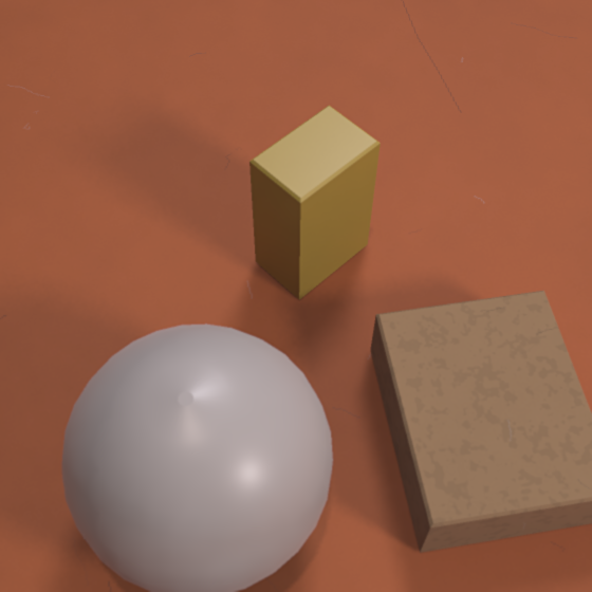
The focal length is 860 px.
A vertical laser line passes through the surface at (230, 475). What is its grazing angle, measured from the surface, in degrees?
About 54°.
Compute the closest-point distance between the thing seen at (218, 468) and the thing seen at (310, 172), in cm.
About 3.9 cm.
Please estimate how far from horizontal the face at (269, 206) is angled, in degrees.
About 90°.
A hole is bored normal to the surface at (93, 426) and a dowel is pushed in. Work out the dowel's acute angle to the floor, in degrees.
About 53°.
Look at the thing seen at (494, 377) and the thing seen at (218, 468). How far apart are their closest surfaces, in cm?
About 2.3 cm.
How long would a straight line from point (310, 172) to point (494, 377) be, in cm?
About 7.7 cm.
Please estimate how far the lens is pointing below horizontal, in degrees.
About 57°.
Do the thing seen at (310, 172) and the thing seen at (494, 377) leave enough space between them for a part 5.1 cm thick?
No.
